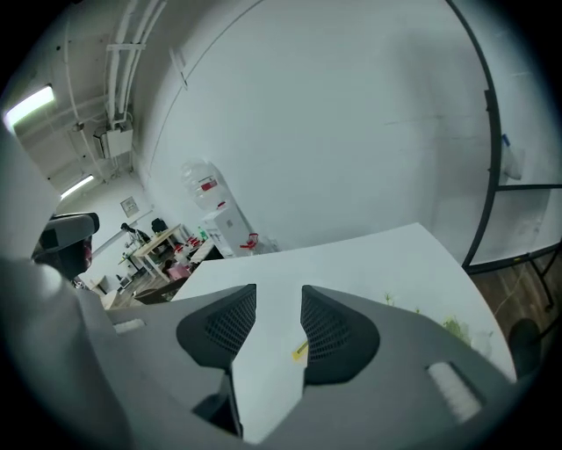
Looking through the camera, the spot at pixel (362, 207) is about 27 in away.
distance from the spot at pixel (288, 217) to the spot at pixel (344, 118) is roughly 29 in
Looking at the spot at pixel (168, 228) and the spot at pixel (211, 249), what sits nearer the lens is the spot at pixel (211, 249).
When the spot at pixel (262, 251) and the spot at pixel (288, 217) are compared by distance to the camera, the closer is the spot at pixel (288, 217).
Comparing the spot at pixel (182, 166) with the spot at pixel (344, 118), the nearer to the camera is the spot at pixel (344, 118).
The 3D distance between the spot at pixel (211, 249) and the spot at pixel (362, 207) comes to 56 in.
